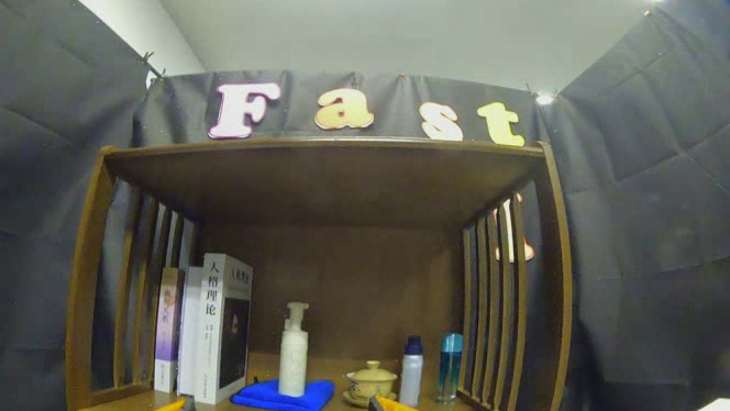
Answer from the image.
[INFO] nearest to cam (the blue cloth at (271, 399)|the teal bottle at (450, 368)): blue cloth
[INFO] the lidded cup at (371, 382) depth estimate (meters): 0.478
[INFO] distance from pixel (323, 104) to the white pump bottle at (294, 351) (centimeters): 117.1
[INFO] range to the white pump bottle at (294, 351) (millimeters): 504
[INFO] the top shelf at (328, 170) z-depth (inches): 17.7
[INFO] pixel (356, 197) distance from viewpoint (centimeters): 53.9
